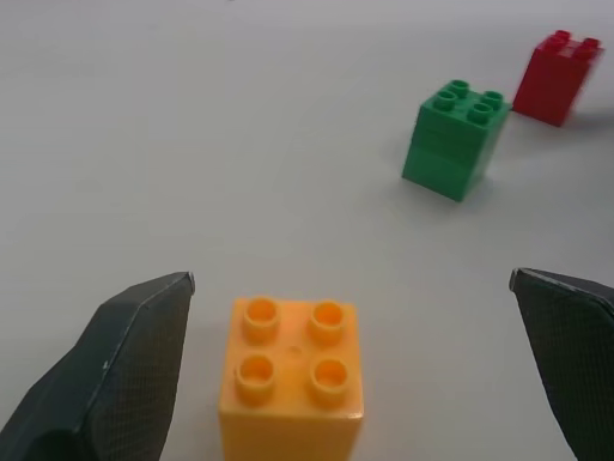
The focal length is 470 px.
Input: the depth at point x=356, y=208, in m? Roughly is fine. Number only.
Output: 0.19
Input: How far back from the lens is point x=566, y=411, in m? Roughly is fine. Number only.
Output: 0.08
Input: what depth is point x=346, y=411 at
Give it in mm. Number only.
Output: 94
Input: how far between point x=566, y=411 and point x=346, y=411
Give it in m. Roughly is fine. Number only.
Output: 0.04
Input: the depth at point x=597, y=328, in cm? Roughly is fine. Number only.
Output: 7
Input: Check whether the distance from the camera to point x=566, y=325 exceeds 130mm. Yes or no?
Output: no
